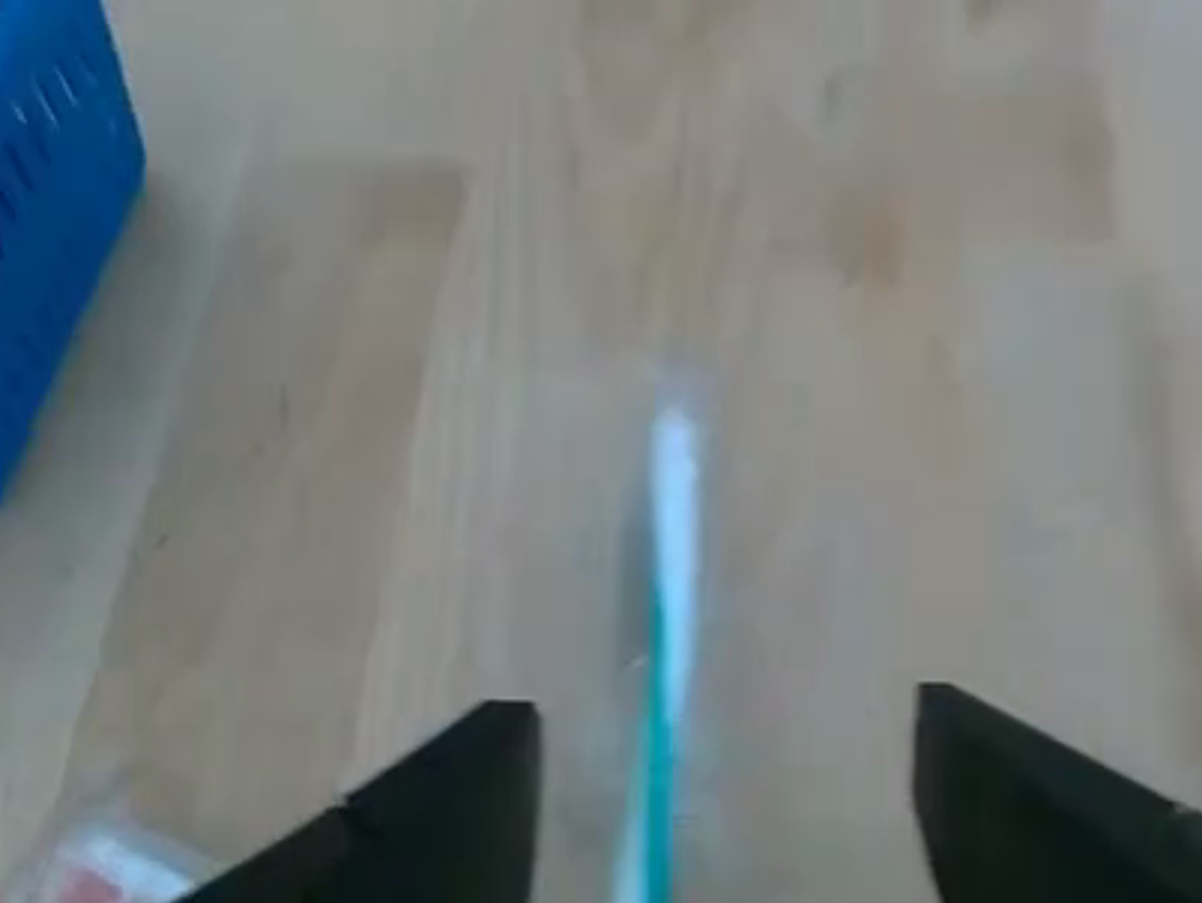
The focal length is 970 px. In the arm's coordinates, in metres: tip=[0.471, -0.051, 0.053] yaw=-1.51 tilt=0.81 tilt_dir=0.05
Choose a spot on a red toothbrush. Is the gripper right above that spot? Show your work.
Red toothbrush: pixel (118, 868)
Going straight down, the gripper lands at: (691, 816)
Gap right in the image ≈ -0.094 m
Gap up in the image ≈ -0.008 m
Image right, in the arm's axes = (cos(yaw), sin(yaw)) = (cos(-1.51), sin(-1.51)) = (0.061, -0.998)
Image up, in the arm's axes = (-sin(yaw), cos(yaw)) = (0.998, 0.061)
Move = gap right × image right + gap up × image up = -0.094 × (0.061, -0.998) + (-0.008) × (0.998, 0.061) = (-0.014, 0.093) m
Target = tip + move = (0.471, -0.051) + (-0.014, 0.093) = (0.457, 0.042) m
Distance to move = √((-0.014)² + 0.093²) = 0.094 m
Lined up (within 0.02 m)? 0.094 ≥ 0.02, so no
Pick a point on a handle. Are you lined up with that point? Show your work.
Handle: pixel (662, 734)
Going straight down, the gripper lands at: (691, 816)
Gap right in the image ≈ -0.005 m
Gap up in the image ≈ 0.013 m
Image right, in the arm's axes = (cos(yaw), sin(yaw)) = (cos(-1.51), sin(-1.51)) = (0.061, -0.998)
Image up, in the arm's axes = (-sin(yaw), cos(yaw)) = (0.998, 0.061)
Move = gap right × image right + gap up × image up = -0.005 × (0.061, -0.998) + 0.013 × (0.998, 0.061) = (0.013, 0.006) m
Target = tip + move = (0.471, -0.051) + (0.013, 0.006) = (0.484, -0.045) m
Distance to move = √(0.013² + 0.006²) = 0.014 m
Lined up (within 0.02 m)? 0.014 < 0.02, so yes
